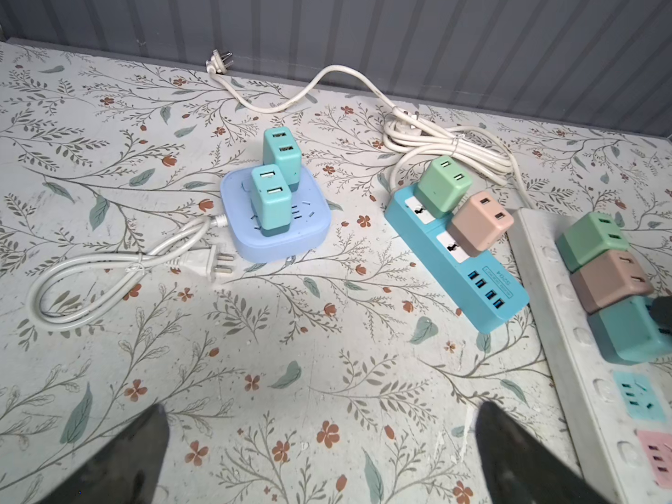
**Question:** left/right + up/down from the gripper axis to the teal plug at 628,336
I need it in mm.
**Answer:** 253 to the right, 88 down

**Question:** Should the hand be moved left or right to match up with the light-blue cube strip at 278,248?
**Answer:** left

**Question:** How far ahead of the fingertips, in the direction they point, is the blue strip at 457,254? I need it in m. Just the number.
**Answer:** 0.205

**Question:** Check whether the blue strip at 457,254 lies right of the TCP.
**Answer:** Yes.

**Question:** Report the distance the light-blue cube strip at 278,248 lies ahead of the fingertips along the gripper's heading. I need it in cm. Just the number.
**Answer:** 19.4

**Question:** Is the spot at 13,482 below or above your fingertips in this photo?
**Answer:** Below.

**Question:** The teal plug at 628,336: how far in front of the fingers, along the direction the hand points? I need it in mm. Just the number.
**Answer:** 129

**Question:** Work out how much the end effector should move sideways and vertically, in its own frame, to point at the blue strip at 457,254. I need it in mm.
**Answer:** 138 to the right, 58 down

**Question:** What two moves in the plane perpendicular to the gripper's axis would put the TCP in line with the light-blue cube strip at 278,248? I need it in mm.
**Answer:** 37 to the left, 44 down

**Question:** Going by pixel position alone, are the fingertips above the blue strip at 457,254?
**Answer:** No.

